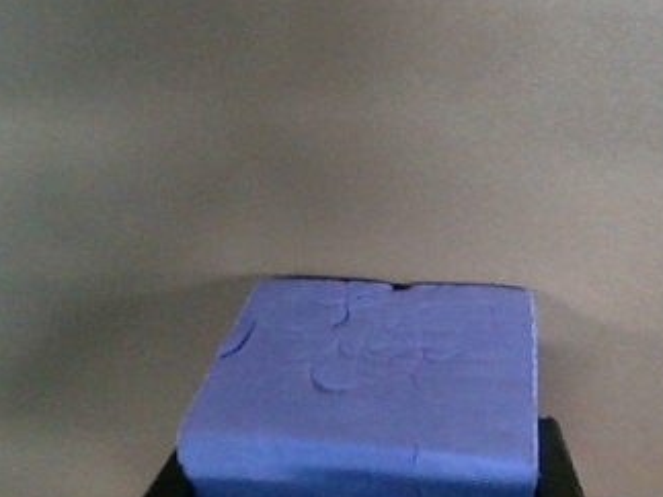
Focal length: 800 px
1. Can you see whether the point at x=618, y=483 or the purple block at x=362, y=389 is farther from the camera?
Comparing how far the point at x=618, y=483 and the purple block at x=362, y=389 are from the camera, the farther is the point at x=618, y=483.
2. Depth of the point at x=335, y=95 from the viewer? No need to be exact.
The picture puts the point at x=335, y=95 at a depth of 17cm.
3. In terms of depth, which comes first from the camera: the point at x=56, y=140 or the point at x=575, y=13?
Of the point at x=56, y=140 and the point at x=575, y=13, the shallower in depth is the point at x=575, y=13.
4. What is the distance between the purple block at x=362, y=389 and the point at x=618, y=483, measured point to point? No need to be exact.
Going straight from the purple block at x=362, y=389 to the point at x=618, y=483 covers 9cm.
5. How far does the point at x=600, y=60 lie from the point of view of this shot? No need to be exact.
The distance from the camera to the point at x=600, y=60 is 15cm.
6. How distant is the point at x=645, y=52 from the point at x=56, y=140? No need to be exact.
A string stretched from the point at x=56, y=140 to the point at x=645, y=52 would measure 13cm.
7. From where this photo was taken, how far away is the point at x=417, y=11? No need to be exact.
Along the camera's viewing axis, the point at x=417, y=11 is 16cm out.
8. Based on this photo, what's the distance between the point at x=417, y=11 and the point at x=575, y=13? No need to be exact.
Between the point at x=417, y=11 and the point at x=575, y=13, the distance is 3cm.
